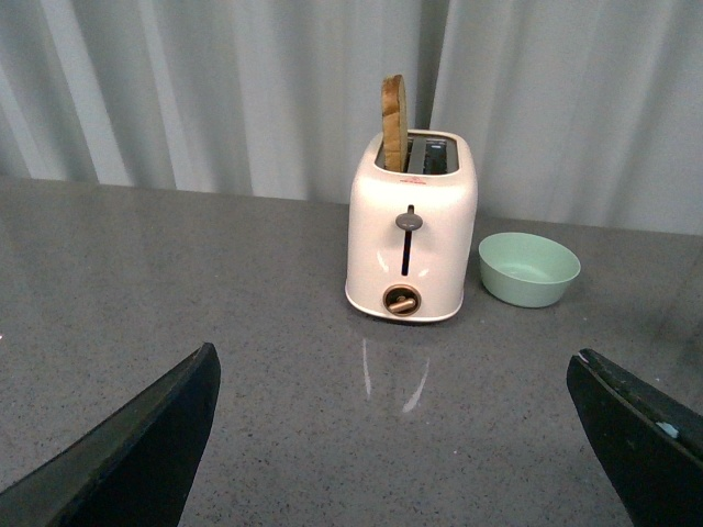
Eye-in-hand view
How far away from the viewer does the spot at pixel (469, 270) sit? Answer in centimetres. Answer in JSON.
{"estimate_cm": 58.9}
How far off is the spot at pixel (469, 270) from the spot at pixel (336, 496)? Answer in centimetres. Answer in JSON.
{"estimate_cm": 36.0}
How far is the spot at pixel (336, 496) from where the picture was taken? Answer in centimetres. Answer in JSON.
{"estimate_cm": 31.7}
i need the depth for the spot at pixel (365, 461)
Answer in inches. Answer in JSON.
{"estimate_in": 13.5}
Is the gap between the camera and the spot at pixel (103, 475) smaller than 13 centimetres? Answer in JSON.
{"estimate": true}
